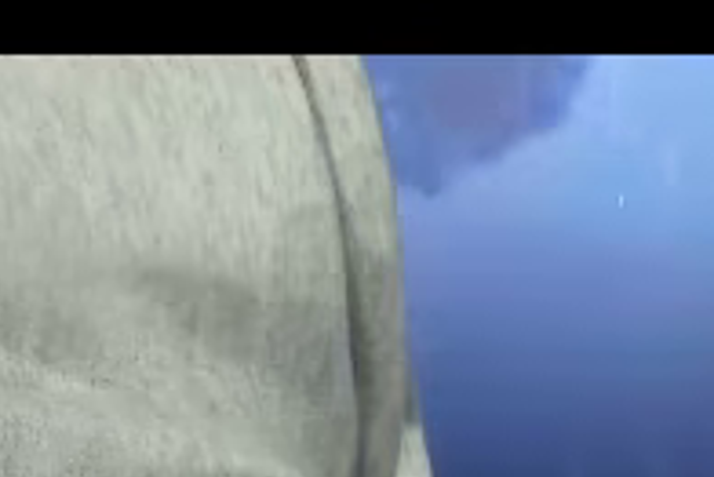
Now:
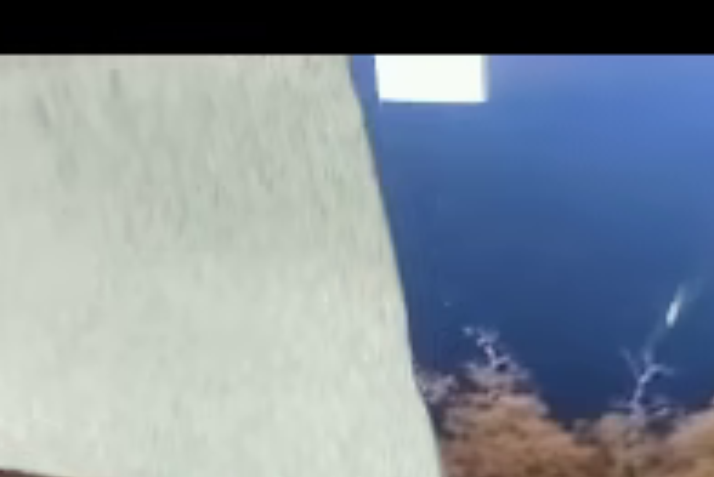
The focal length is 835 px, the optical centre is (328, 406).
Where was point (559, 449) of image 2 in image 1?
out of view
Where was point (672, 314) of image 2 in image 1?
out of view
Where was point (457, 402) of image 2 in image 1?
out of view
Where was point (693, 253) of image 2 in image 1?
out of view
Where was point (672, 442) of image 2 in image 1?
out of view
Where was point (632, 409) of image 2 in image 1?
out of view
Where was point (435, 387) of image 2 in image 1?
out of view
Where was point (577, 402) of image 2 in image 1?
out of view
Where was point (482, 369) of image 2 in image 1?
out of view
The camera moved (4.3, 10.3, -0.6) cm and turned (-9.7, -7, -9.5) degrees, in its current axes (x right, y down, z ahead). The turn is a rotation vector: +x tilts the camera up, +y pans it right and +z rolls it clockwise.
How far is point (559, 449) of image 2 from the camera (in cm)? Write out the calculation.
Same point in image 1: out of view, so can't triangulate
Depth: about 28.2 cm
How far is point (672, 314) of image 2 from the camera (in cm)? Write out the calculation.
Same point in image 1: out of view, so can't triangulate
Depth: about 24.1 cm
